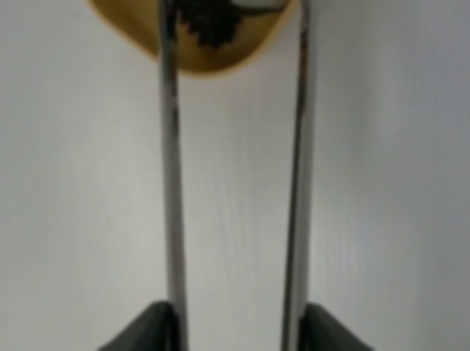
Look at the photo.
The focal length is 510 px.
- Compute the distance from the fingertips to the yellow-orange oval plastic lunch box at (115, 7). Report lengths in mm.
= 183
